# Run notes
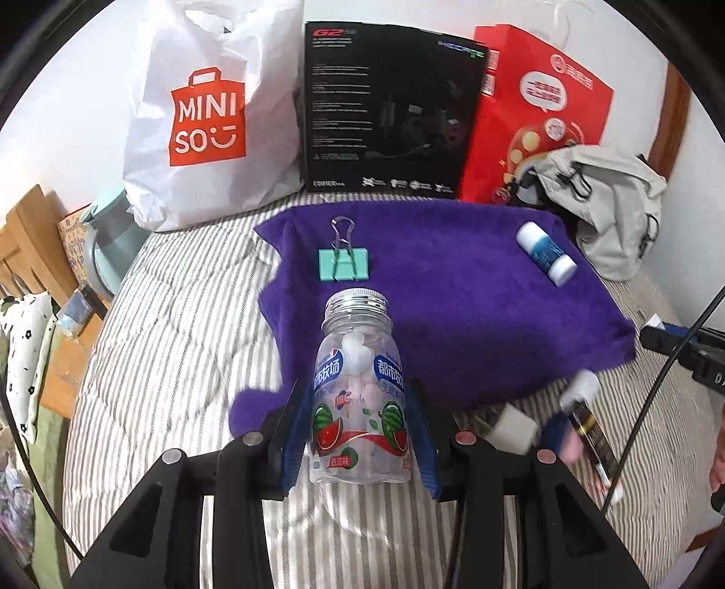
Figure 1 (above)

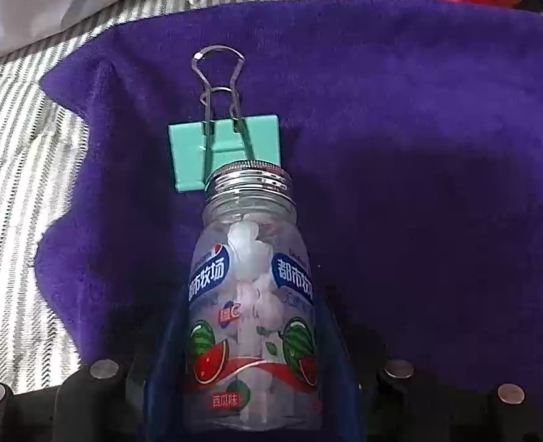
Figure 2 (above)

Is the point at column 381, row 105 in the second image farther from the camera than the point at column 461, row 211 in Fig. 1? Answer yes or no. no
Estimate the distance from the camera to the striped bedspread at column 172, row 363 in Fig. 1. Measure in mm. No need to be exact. 193
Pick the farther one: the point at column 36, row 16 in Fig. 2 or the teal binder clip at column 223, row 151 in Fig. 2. point at column 36, row 16 in Fig. 2
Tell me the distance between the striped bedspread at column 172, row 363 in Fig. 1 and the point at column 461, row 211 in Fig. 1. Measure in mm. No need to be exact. 327
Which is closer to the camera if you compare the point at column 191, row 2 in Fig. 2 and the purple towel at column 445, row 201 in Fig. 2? purple towel at column 445, row 201 in Fig. 2
